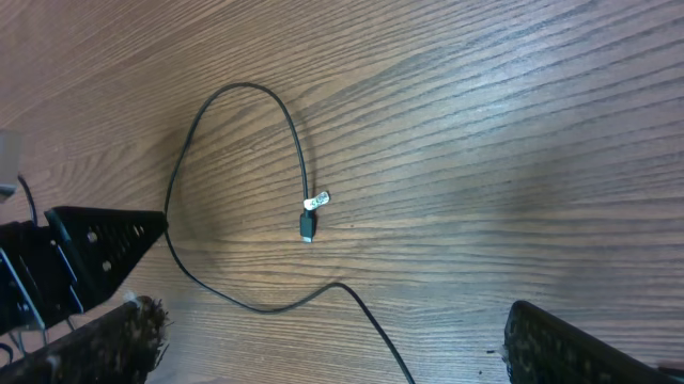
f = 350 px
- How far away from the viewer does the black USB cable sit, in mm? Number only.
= 302
